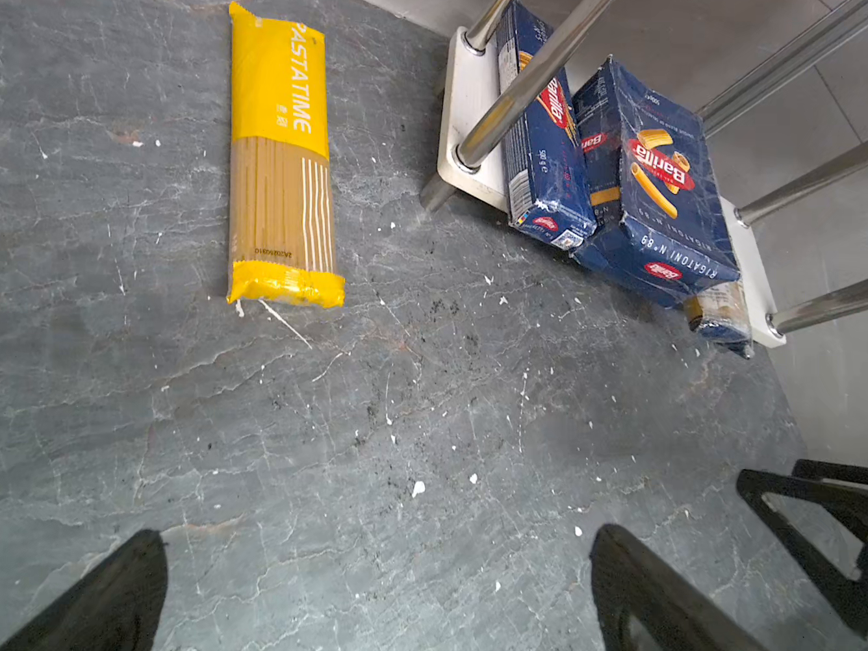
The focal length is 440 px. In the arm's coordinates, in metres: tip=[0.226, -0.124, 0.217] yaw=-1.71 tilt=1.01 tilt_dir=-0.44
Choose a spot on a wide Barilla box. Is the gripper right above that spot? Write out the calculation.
Wide Barilla box: pixel (661, 245)
Going straight down, the gripper lands at: (231, 555)
Gap right in the image ≈ 0.298 m
Gap up in the image ≈ 0.209 m
Image right, in the arm's axes = (cos(yaw), sin(yaw)) = (cos(-1.71), sin(-1.71)) = (-0.139, -0.990)
Image up, in the arm's axes = (-sin(yaw), cos(yaw)) = (0.990, -0.139)
Move = gap right · image right + gap up · image up = 0.298 · (-0.139, -0.990) + 0.209 · (0.990, -0.139) = (0.165, -0.324) m
Goal = tip + move = (0.226, -0.124) + (0.165, -0.324) = (0.391, -0.448) m
Length of the move = √(0.165² + (-0.324)²) = 0.364 m
Lined up (within 0.02 m)? 0.364 ≥ 0.02, so no
